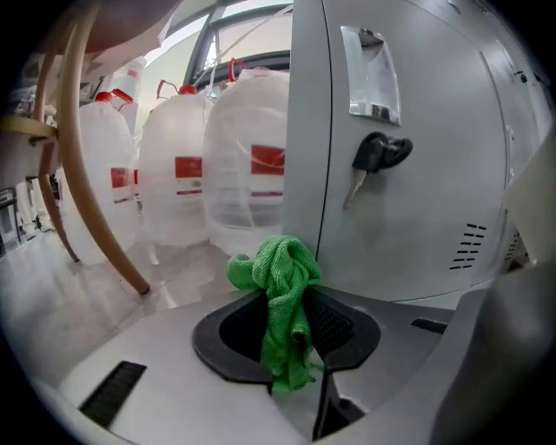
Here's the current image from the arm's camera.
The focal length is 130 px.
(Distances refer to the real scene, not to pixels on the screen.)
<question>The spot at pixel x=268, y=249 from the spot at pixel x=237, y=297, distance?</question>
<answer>about 4.1 cm</answer>
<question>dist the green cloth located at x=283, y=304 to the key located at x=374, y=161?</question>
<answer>about 12.4 cm</answer>
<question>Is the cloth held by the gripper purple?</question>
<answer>No, the cloth held by the gripper is green.</answer>
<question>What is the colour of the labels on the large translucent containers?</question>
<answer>The labels are predominantly red, with some white.</answer>
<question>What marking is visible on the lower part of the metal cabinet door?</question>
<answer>The door has groups of short, dark horizontal slots resembling vents.</answer>
